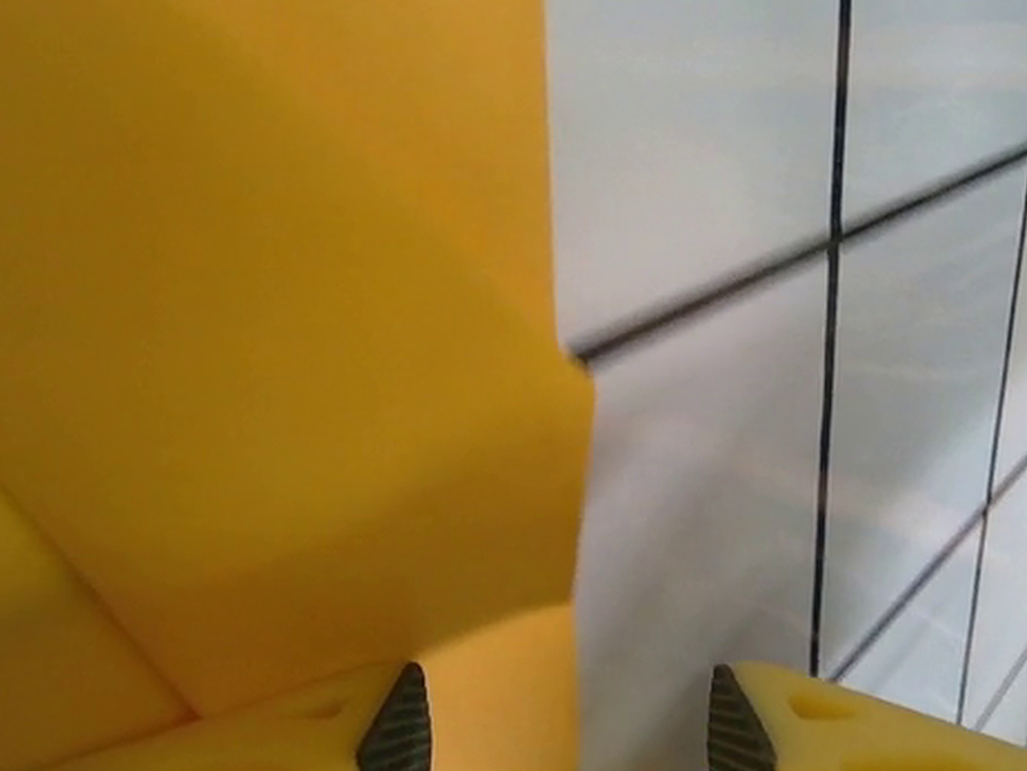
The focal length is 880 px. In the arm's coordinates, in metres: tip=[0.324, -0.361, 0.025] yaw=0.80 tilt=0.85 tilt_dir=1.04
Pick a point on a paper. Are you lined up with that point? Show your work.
Paper: at (203, 243)
Spot straight below the gripper: (477, 649)
Offset right in the image ~ -0.028 m
Offset up in the image ~ 0.051 m
Image right, in the arm's axes = (cos(yaw), sin(yaw)) = (cos(0.80), sin(0.80)) = (0.697, 0.717)
Image up, in the arm's axes = (-sin(yaw), cos(yaw)) = (-0.717, 0.697)
Move = offset right * image right + offset up * image up = -0.028 * (0.697, 0.717) + 0.051 * (-0.717, 0.697) = (-0.056, 0.015) m
Goal = tip + move = (0.324, -0.361) + (-0.056, 0.015) = (0.268, -0.346) m
Distance to move = sqrt((-0.056)**2 + 0.015**2) = 0.058 m
Lined up (within 0.02 m)? 0.058 >= 0.02, so no
